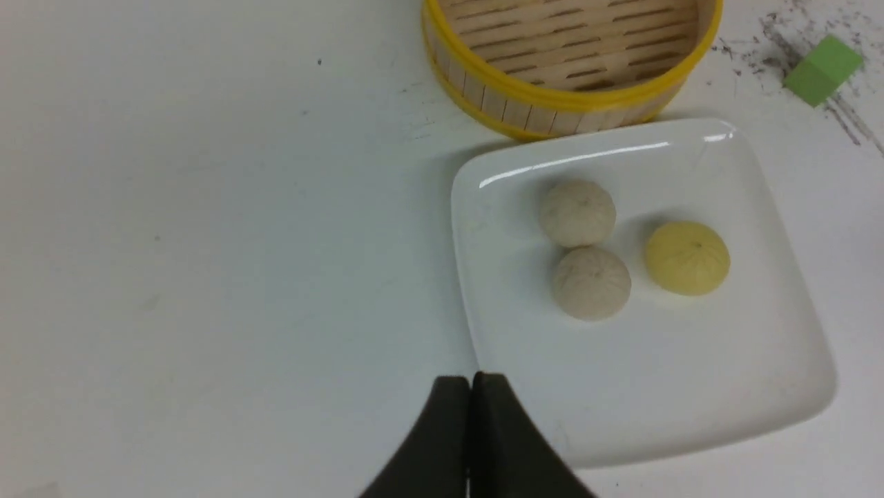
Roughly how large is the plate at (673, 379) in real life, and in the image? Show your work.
True span ≈ 24.0 cm
Edges: (470, 329), (793, 256)
Span in pixels = √((793 − 470)² + (329 − 256)²) = 331 px
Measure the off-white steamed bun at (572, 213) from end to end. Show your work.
True span ≈ 5.1 cm
Edges: (541, 213), (615, 213)
Span in pixels = 615 − 541 = 74 px
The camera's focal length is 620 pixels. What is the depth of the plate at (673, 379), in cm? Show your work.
Depth = focal length × true span ÷ span in pixels = 620 × 24.0 ÷ 331 = 45.0 cm
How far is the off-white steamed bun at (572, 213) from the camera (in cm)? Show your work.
Depth = focal length × true span ÷ span in pixels = 620 × 5.1 ÷ 74 = 42.7 cm
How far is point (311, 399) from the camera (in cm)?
42.8
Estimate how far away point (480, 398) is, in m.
0.103
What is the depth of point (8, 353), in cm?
43.2
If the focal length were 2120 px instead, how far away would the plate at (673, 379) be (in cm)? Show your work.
Depth = focal length × true span ÷ span in pixels = 2120 × 24.0 ÷ 331 = 153.7 cm
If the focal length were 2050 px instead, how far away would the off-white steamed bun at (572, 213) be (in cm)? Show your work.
Depth = focal length × true span ÷ span in pixels = 2050 × 5.1 ÷ 74 = 141.3 cm
